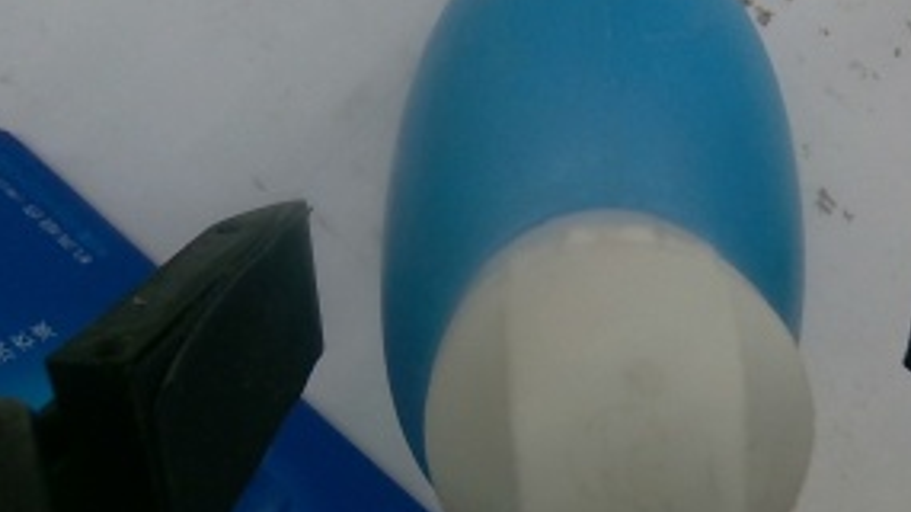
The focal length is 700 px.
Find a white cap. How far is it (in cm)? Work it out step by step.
Location: (621, 401)
Edge pixels: (429, 392), (807, 392)
Size in the image = 807 - 429 = 378 px
Physical size ≈ 2.8 cm
Distance = focal length · physical size / size in the image = 700 · 2.8 / 378 = 5.2 cm
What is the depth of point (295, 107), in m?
0.239
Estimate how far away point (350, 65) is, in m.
0.237
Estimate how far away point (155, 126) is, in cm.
23.9
